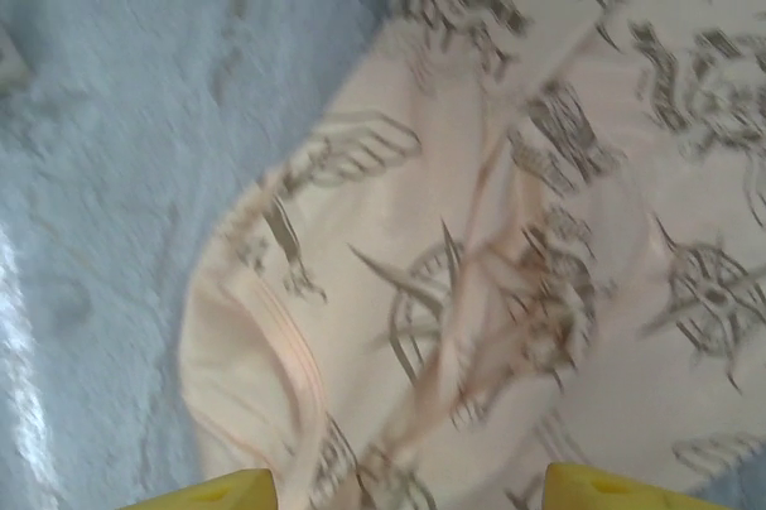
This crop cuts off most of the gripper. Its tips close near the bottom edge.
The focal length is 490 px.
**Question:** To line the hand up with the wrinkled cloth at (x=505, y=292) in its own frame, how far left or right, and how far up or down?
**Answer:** The gripper should go 0.053 meters to the right and 0.035 meters down.

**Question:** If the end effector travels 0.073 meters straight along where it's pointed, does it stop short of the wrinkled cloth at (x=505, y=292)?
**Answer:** yes

